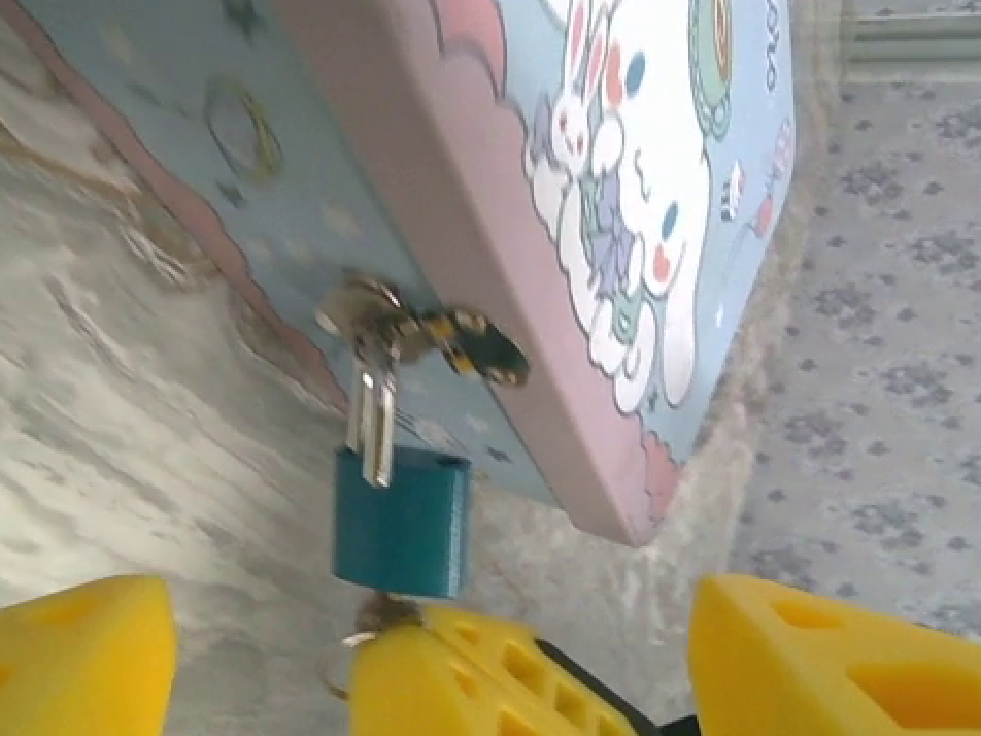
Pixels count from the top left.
Prompt: After a 1.5 cm push forward along its pointing axis, is the end effector still shy of the padlock @ (400, 524)? (Y/N)
Response: Y.

